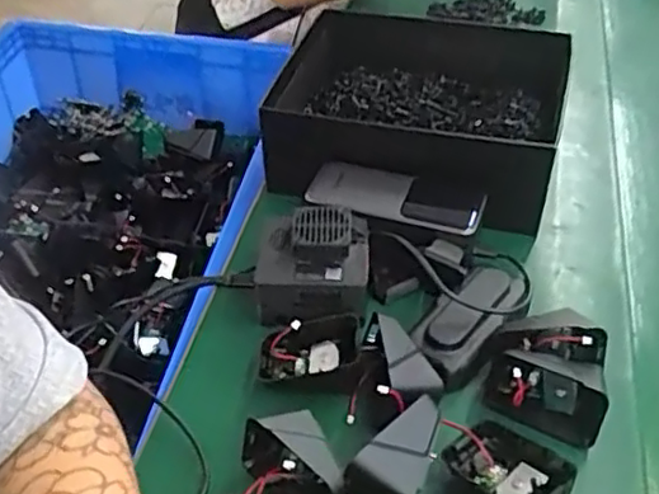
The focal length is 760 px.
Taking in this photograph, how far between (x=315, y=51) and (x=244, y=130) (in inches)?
10.09

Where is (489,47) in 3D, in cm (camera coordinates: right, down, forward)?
(14.5, -18.2, 69.7)

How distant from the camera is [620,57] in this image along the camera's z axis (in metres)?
1.01

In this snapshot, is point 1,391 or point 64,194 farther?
point 64,194

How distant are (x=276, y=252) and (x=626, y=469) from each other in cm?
26.6

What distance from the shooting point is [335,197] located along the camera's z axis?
0.57 metres

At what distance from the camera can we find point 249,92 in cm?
93.2

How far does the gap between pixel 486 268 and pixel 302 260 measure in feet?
0.44

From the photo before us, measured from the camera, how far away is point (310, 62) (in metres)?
0.74

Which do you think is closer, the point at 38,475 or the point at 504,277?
the point at 38,475

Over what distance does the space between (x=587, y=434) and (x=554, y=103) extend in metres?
0.33

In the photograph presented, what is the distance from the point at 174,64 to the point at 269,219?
1.552 feet

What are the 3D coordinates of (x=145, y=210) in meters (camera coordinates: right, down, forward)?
(-0.199, -0.040, 0.809)

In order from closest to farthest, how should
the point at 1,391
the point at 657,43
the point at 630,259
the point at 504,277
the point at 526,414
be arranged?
the point at 1,391, the point at 526,414, the point at 504,277, the point at 630,259, the point at 657,43

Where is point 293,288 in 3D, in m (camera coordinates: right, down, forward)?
(-0.025, 0.029, 0.516)

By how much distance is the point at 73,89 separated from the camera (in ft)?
3.29

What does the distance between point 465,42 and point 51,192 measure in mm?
485

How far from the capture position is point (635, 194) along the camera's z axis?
654 millimetres

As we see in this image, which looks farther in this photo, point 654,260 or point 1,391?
point 654,260

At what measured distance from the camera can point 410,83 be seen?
72.1cm

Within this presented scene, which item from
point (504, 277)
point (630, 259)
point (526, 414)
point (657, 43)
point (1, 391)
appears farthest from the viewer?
point (657, 43)

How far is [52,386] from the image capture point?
1.157ft

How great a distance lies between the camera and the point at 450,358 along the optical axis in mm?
494
